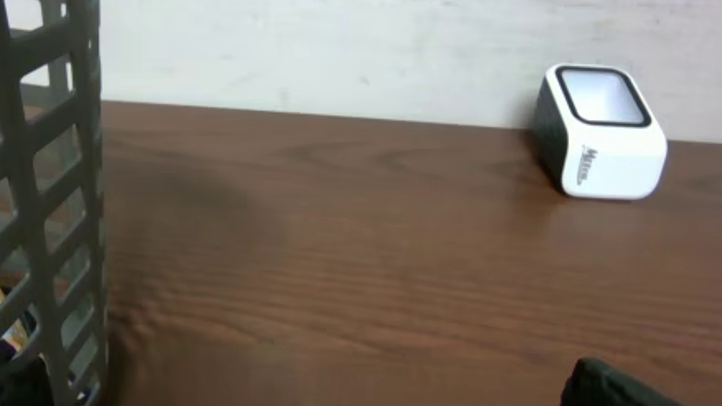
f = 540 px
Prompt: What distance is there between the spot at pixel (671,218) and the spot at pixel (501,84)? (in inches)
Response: 8.5

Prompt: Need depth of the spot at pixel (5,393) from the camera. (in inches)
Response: 3.1

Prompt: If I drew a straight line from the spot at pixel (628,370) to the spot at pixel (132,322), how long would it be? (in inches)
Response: 11.7

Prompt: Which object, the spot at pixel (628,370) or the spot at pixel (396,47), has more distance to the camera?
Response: spot at pixel (396,47)

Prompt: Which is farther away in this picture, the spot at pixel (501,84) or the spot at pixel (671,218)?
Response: spot at pixel (501,84)

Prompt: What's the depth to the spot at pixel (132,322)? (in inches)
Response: 12.4

